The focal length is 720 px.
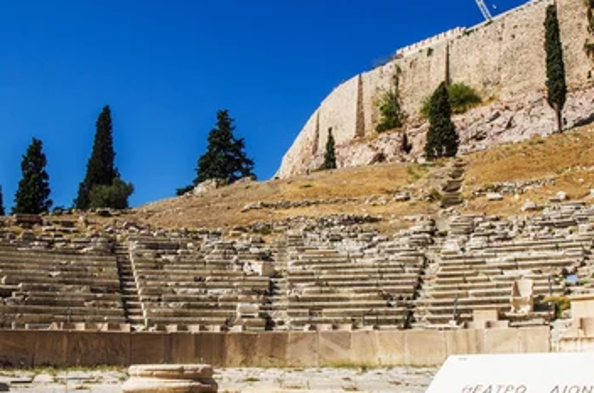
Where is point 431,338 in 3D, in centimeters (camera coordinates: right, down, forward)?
(272, 287, 1437)

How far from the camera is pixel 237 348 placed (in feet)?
50.4

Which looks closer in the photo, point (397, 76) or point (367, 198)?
point (367, 198)

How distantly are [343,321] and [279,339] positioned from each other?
231 centimetres

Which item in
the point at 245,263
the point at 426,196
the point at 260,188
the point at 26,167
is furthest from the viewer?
the point at 26,167

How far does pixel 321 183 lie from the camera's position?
36491 millimetres

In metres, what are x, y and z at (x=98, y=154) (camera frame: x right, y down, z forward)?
(-14.57, -3.06, 53.79)

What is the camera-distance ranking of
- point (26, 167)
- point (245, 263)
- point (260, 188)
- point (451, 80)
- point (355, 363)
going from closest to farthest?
point (355, 363)
point (245, 263)
point (260, 188)
point (26, 167)
point (451, 80)

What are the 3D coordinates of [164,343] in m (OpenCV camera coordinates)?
(-2.75, 3.05, 14.89)

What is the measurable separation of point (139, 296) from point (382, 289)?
636cm

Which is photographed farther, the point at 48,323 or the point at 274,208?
the point at 274,208

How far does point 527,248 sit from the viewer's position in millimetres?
20255

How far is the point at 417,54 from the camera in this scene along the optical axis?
6145 cm

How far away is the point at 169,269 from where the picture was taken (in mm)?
20471

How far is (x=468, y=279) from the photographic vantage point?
726 inches

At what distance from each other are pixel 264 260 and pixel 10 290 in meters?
7.36

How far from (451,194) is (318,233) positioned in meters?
7.73

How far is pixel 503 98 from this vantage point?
52.5 m

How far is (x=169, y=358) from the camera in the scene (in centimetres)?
1485

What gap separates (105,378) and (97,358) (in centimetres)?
316

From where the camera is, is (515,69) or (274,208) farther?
(515,69)

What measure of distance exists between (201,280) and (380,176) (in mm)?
18376

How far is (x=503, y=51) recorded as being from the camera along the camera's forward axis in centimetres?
5395
